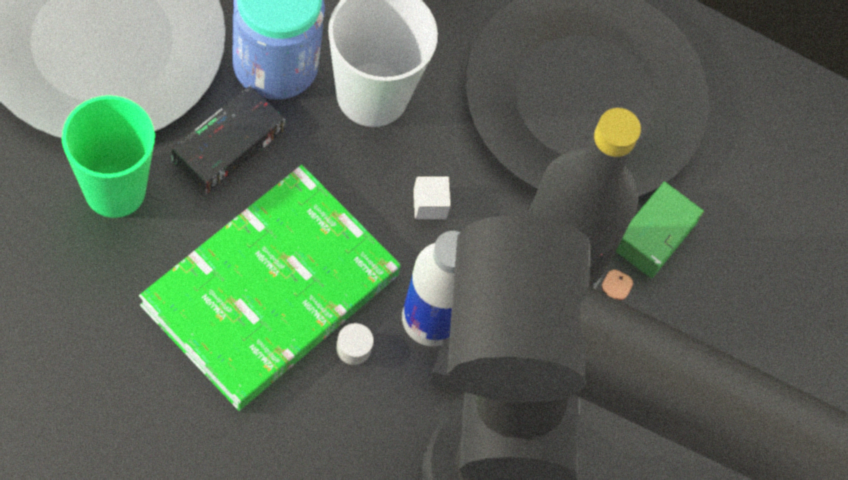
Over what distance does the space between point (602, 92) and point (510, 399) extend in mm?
539

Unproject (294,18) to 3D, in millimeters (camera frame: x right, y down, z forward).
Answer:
(-107, -182, 1495)

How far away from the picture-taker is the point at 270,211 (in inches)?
60.39

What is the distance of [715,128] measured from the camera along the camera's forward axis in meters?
1.636

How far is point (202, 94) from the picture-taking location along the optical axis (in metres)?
1.575

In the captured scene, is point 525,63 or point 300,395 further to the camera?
point 525,63

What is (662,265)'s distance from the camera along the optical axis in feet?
5.170

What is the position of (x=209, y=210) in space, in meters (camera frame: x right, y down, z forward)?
(-0.184, -0.025, 1.553)

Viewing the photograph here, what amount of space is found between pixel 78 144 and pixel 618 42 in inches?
19.65

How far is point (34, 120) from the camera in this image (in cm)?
154.9

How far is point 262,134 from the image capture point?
156.0 centimetres

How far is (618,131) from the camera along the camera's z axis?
1.283 meters

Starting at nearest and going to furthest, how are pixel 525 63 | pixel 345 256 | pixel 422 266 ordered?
pixel 422 266, pixel 345 256, pixel 525 63

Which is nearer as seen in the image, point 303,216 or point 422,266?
point 422,266

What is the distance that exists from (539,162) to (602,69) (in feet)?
0.384

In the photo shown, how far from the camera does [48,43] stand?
1.595 m

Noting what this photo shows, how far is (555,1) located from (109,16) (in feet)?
1.317
